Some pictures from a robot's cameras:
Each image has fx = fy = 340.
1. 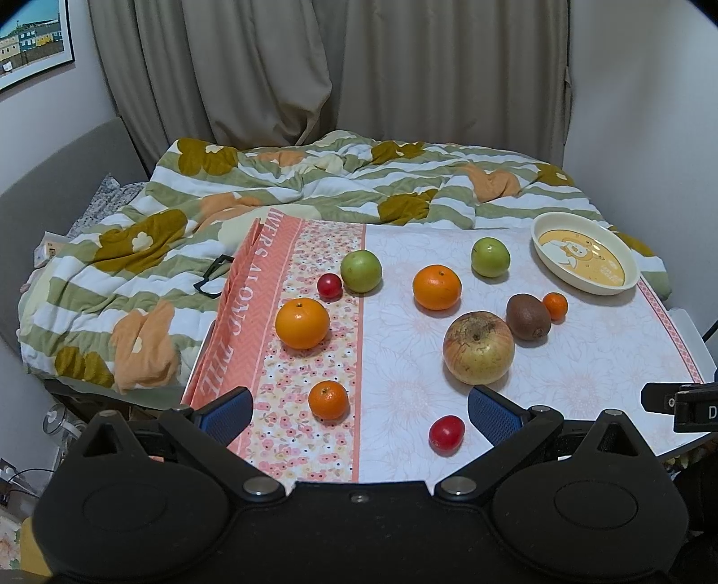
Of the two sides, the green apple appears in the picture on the right.
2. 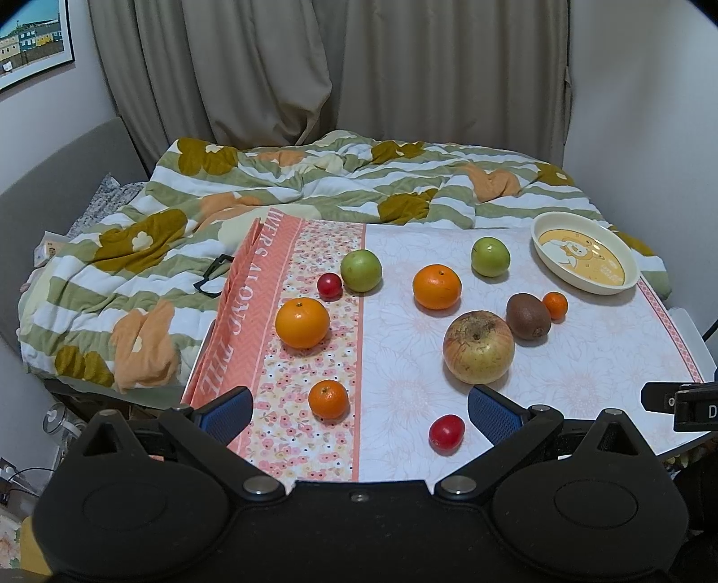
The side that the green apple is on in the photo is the right.
